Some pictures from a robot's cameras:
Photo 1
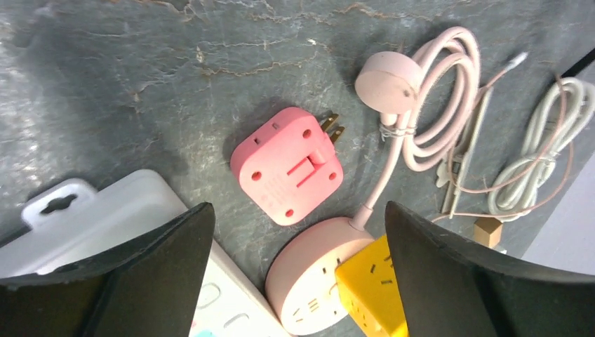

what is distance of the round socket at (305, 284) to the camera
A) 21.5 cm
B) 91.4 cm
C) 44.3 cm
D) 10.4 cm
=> A) 21.5 cm
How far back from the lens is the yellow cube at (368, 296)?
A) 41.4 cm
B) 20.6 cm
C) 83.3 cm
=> B) 20.6 cm
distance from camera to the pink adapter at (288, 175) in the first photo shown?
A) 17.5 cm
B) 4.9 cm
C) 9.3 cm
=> A) 17.5 cm
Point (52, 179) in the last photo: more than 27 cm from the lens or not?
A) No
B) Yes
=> A) No
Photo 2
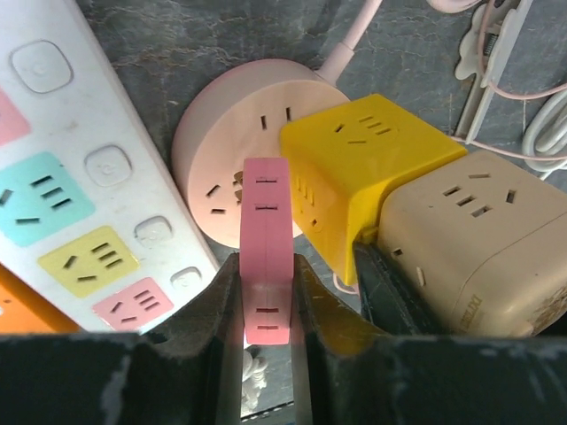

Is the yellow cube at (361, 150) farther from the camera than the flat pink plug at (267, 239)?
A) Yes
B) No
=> A) Yes
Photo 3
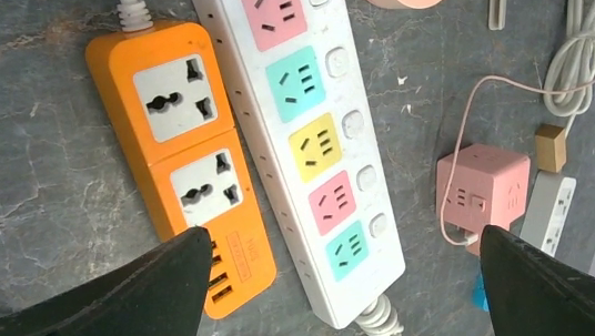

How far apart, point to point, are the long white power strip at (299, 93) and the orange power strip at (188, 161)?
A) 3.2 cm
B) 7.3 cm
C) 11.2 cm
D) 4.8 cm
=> B) 7.3 cm
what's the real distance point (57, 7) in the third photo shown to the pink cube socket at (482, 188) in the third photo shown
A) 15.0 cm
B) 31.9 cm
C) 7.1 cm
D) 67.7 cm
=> B) 31.9 cm
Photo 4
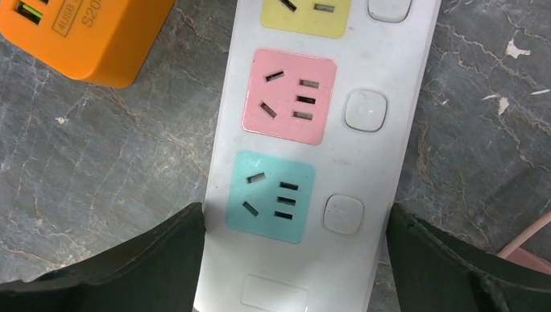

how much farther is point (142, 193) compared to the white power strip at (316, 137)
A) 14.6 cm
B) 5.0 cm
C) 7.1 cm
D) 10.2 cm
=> B) 5.0 cm
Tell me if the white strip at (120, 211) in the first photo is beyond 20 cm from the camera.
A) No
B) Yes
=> A) No
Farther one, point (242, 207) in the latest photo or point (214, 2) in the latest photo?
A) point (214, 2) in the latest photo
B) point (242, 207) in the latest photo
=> A) point (214, 2) in the latest photo
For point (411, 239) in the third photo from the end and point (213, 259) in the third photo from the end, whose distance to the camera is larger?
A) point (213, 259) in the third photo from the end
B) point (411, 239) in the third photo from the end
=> A) point (213, 259) in the third photo from the end
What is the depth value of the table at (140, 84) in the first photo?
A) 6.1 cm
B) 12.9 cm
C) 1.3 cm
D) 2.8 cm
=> B) 12.9 cm
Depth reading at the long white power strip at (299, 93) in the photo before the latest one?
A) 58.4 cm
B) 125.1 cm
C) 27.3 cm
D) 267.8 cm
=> C) 27.3 cm
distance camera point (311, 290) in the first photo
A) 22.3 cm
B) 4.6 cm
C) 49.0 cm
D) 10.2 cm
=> A) 22.3 cm
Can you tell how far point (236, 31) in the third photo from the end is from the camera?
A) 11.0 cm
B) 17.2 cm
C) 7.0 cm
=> B) 17.2 cm
